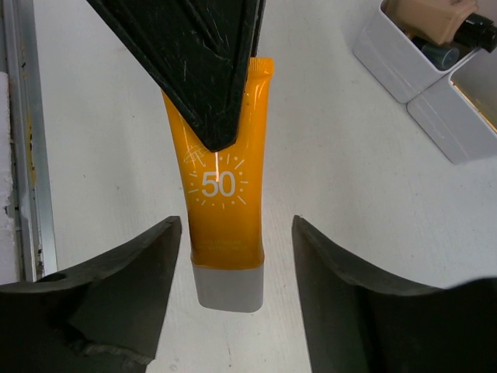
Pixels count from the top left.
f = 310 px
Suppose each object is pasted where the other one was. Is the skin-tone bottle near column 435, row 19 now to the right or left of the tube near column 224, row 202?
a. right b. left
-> b.
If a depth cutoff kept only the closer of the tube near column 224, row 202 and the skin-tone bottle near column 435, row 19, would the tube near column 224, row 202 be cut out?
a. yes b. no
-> b.
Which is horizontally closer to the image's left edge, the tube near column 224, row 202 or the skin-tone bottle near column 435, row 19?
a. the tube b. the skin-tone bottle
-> a.
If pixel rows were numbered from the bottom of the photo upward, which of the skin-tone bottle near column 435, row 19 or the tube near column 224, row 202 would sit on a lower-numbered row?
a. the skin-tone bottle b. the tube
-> b.
